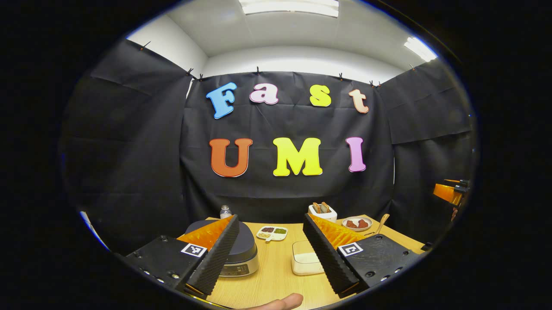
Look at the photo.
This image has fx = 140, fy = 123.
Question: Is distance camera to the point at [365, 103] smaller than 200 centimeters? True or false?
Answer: true

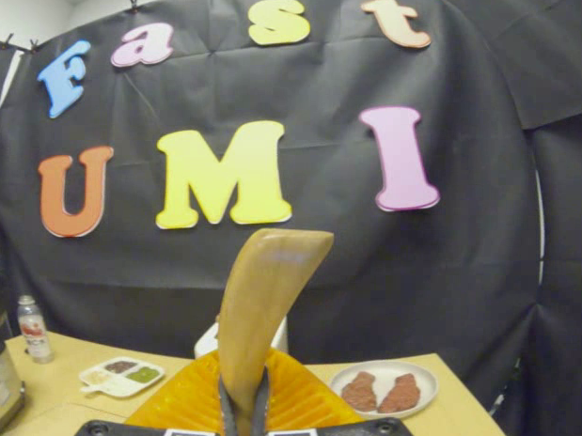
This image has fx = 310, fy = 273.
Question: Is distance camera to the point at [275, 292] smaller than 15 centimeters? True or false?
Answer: true

